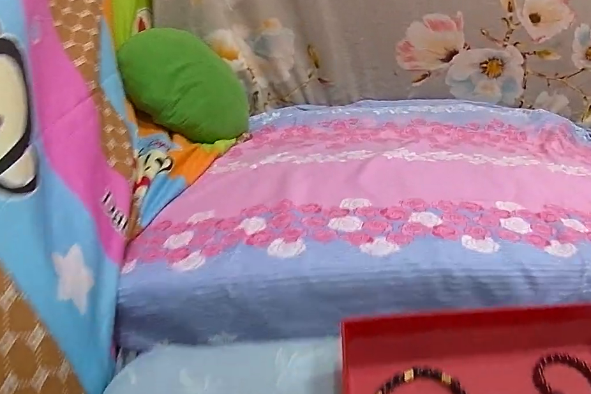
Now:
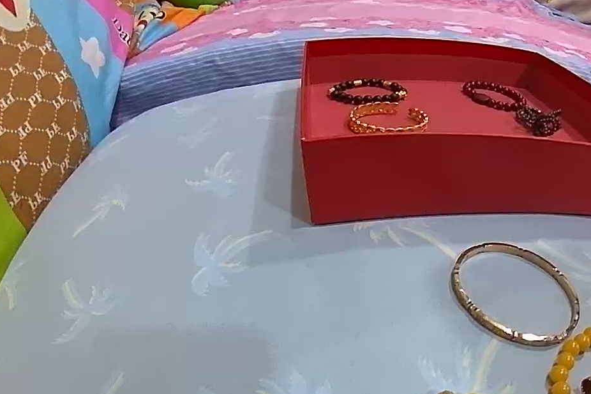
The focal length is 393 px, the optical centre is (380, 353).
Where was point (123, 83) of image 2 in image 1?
[120, 300]
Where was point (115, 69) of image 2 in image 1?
[109, 281]
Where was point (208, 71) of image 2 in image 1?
[220, 303]
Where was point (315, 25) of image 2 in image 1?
[347, 227]
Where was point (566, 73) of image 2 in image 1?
out of view
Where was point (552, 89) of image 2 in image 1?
out of view
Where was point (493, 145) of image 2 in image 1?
out of view
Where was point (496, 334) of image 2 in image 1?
out of view
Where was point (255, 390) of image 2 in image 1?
out of view
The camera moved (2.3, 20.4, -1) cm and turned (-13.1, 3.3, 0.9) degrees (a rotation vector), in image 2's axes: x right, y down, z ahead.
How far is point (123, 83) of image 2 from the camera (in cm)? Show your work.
Same point in image 1: (120, 300)
Lens distortion: too large to triangulate
Depth by eye ≈ 31.8 cm
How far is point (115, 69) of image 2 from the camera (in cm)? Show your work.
Same point in image 1: (109, 281)
Lens distortion: too large to triangulate
Depth by eye ≈ 29.8 cm
